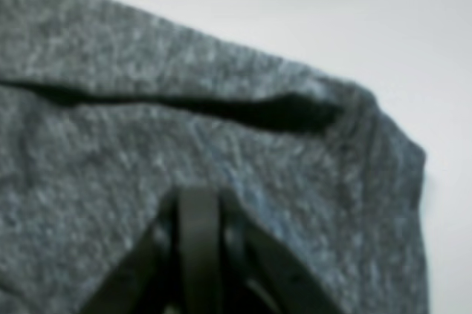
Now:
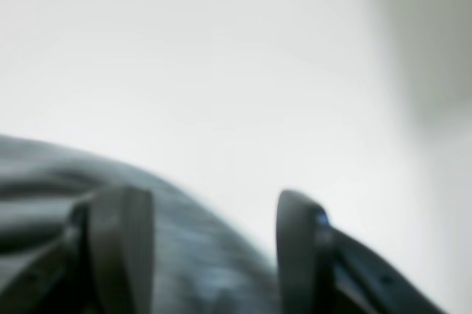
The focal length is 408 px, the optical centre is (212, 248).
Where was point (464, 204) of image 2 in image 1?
out of view
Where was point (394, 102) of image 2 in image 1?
out of view
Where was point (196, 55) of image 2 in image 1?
out of view
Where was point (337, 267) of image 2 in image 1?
on the gripper
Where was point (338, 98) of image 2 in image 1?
out of view
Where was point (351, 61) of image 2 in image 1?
out of view
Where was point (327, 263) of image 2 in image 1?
on the gripper
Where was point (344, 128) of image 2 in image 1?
out of view
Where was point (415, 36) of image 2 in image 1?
out of view
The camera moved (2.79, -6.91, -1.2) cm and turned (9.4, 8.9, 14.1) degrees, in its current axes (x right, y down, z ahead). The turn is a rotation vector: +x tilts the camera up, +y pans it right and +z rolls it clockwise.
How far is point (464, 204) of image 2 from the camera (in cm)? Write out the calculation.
In image 1: out of view, so can't triangulate
Depth ≈ 17.5 cm
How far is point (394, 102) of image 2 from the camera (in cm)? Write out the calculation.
In image 1: out of view, so can't triangulate
Depth ≈ 19.1 cm
